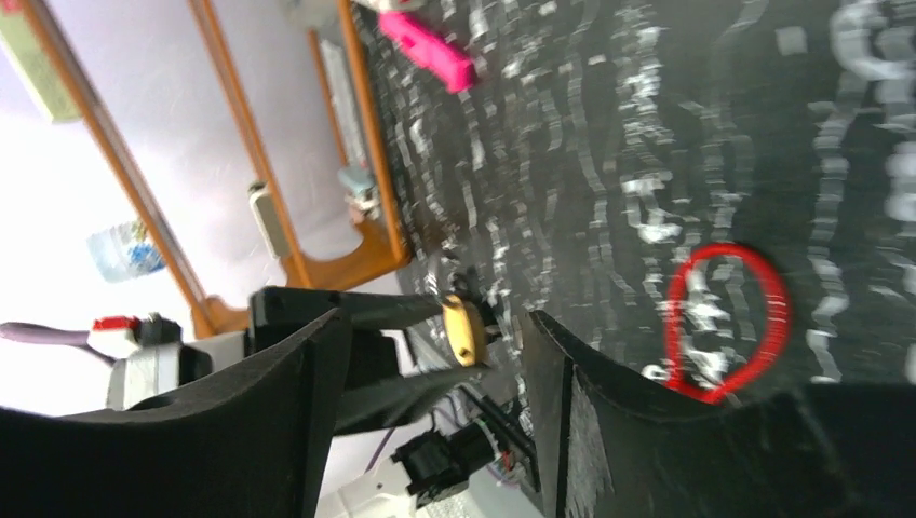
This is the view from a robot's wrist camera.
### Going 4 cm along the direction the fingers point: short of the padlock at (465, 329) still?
Yes

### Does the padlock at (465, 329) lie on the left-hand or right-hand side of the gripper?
Right

